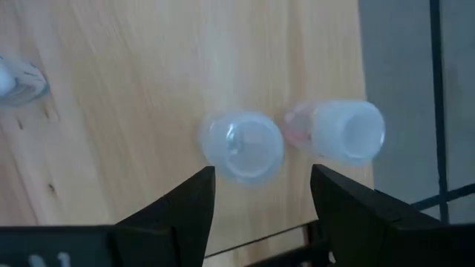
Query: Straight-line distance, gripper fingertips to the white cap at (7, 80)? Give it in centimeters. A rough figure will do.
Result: 23 cm.
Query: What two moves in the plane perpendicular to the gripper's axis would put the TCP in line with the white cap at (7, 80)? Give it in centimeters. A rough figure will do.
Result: Left 20 cm, then up 3 cm.
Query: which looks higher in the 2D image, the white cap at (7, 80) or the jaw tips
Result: The white cap at (7, 80).
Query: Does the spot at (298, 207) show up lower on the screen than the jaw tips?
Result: Yes.
